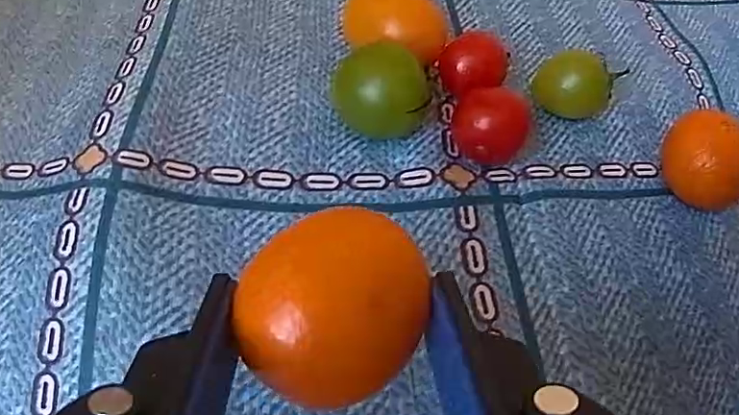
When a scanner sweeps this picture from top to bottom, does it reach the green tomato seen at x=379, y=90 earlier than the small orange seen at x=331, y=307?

yes

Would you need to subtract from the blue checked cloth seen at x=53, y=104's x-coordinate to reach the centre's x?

no

